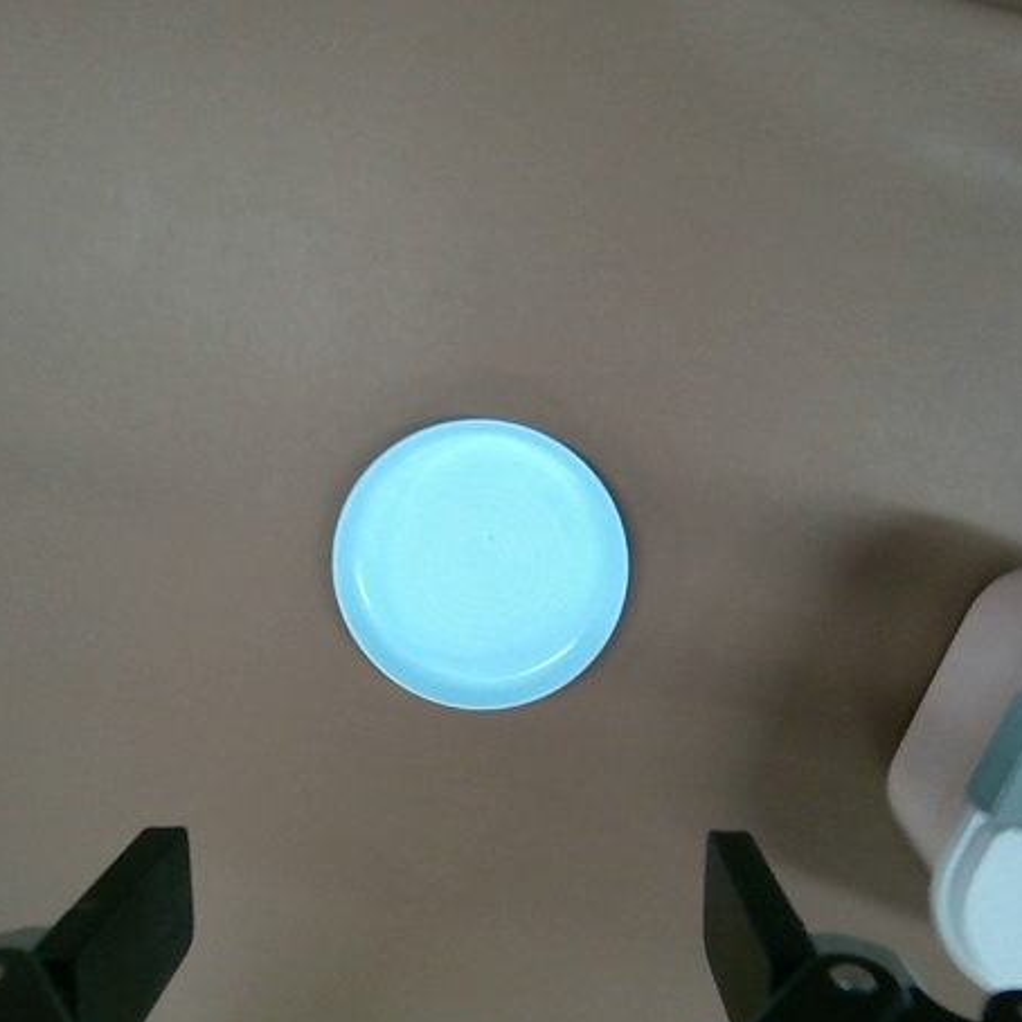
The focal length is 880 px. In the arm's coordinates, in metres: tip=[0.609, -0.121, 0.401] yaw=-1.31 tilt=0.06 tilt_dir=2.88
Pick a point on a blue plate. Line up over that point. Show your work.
Blue plate: pixel (480, 566)
Going straight down, the gripper lands at: (505, 559)
Error right in the picture ≈ -0.016 m
Error up in the picture ≈ -0.004 m
Picture right, in the arm's axes = (cos(yaw), sin(yaw)) = (cos(-1.31), sin(-1.31)) = (0.258, -0.966)
Picture up, in the arm's axes = (-sin(yaw), cos(yaw)) = (0.966, 0.258)
Move = error right · picture right + error up · picture up = -0.016 · (0.258, -0.966) + (-0.004) · (0.966, 0.258) = (-0.008, 0.014) m
New position = tip + move = (0.609, -0.121) + (-0.008, 0.014) = (0.601, -0.107) m
Distance to move = √((-0.008)² + 0.014²) = 0.016 m
Lined up before the move (within 0.02 m)? 0.016 < 0.02, so yes
